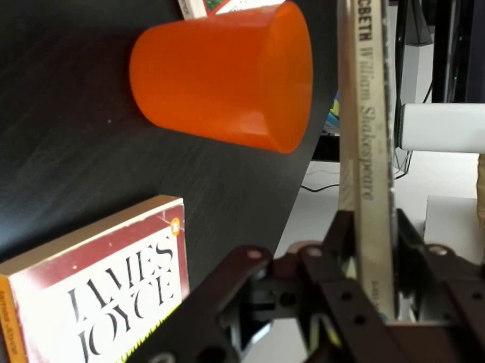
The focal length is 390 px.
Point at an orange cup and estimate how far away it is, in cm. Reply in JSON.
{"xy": [222, 65], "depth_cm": 18.2}
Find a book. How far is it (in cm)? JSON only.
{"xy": [87, 291], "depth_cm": 17.9}
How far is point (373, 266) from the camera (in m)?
0.136
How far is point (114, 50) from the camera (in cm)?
19.9
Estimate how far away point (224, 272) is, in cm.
11.3
